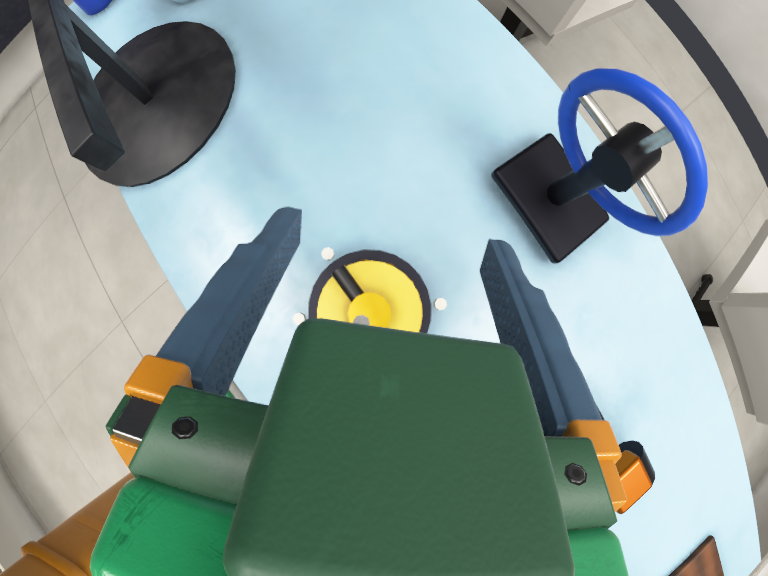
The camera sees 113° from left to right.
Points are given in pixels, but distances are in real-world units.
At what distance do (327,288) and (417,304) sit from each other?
0.256 feet

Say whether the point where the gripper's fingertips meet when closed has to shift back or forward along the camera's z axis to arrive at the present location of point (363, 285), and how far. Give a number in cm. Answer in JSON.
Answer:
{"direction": "forward", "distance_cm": 16.3}

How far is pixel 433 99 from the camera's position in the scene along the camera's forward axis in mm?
438

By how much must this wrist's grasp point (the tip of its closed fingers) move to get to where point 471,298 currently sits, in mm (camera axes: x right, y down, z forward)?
(95, 33, 267)

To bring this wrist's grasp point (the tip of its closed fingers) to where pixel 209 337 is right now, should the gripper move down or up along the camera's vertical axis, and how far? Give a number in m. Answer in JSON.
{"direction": "down", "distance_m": 0.033}

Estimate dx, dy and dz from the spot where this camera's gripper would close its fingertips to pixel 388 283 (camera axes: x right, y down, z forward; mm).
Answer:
(0, 17, 164)

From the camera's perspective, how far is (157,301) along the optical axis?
3.887 ft

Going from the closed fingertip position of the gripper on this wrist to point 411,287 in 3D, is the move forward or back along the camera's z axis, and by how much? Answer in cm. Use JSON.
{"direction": "forward", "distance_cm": 16.5}

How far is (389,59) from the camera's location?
1.434 ft

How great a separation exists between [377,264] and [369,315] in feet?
0.145

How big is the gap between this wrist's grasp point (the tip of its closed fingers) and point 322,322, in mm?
121

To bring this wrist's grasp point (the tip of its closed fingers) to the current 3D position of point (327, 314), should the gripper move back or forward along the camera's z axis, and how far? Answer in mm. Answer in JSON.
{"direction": "forward", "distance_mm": 162}

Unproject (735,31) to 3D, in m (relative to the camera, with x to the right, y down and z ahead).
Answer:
(1.801, -1.314, 1.092)

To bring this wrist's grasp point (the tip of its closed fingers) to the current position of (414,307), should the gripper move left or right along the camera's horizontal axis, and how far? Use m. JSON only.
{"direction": "right", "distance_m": 0.022}

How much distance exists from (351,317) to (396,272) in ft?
0.178

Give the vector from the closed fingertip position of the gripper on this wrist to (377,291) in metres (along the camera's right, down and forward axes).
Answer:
(-0.010, 0.024, 0.164)

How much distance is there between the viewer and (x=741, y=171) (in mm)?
1283

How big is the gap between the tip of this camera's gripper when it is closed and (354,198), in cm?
27.9

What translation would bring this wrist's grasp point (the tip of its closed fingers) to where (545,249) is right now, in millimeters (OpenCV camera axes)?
(179, -23, 249)

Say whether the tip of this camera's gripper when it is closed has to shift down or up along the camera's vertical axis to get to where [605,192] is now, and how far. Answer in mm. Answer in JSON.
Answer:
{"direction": "up", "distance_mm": 71}
